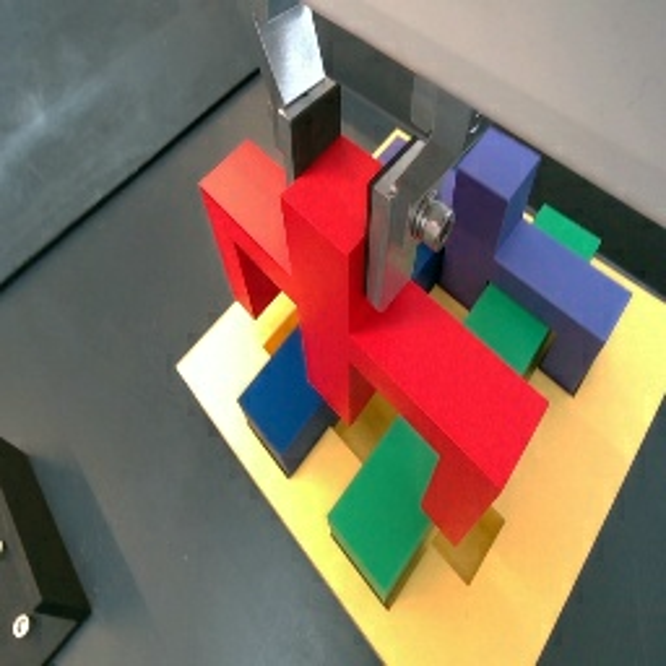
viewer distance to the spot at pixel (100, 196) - 41.7 cm.
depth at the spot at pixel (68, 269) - 39.0 cm.
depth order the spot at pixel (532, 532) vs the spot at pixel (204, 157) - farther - The spot at pixel (204, 157).
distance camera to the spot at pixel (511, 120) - 7.0 cm.
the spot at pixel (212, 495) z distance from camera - 28.4 cm.
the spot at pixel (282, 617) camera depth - 24.8 cm.
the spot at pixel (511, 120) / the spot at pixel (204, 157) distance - 41.6 cm.
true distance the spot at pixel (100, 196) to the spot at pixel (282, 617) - 35.8 cm.
